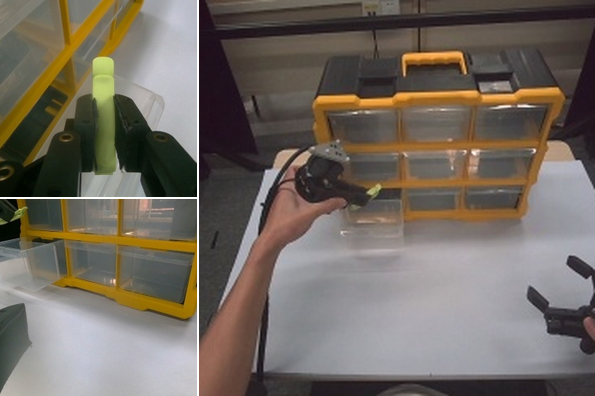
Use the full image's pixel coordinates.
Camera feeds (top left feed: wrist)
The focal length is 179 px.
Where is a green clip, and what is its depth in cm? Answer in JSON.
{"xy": [103, 123], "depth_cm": 9.0}
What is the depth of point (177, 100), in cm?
28.0
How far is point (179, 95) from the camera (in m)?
0.284
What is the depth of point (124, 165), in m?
0.079
